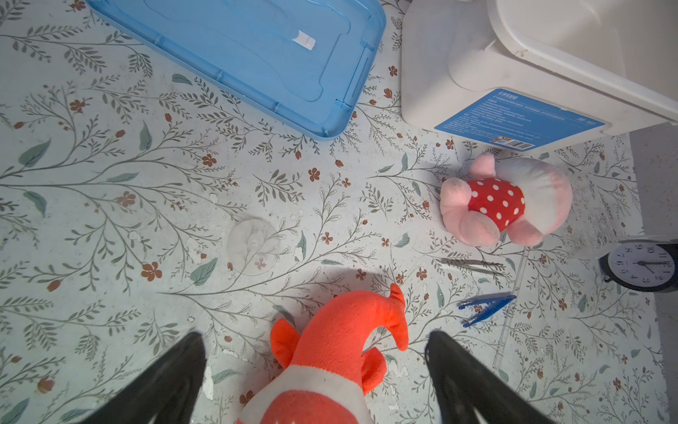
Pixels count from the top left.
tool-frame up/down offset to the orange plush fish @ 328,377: 126 mm down
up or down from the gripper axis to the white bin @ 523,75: up
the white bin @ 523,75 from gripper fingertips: 308 mm
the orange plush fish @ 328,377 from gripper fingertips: 141 mm
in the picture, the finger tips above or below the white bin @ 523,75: below
